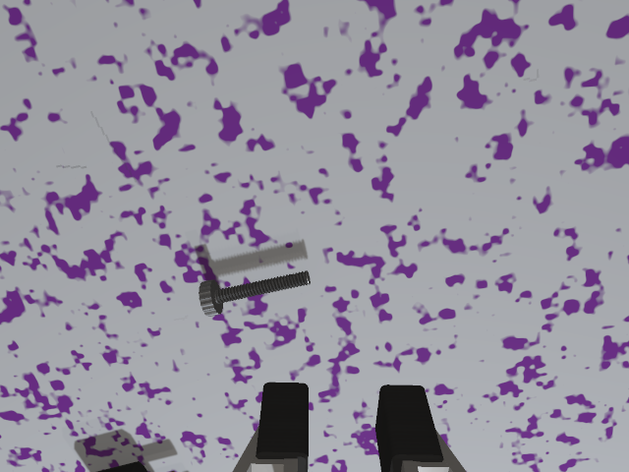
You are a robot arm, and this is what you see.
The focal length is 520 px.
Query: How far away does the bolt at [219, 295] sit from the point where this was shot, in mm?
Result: Roughly 209 mm.
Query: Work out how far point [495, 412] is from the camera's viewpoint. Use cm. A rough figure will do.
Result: Roughly 24 cm.
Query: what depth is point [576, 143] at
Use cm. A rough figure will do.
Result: I'd estimate 19 cm.
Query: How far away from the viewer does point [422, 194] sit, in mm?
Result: I'd estimate 200 mm.
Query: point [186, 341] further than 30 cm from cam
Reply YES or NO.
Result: NO
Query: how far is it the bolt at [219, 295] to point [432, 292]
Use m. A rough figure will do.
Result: Best guess: 0.09 m.
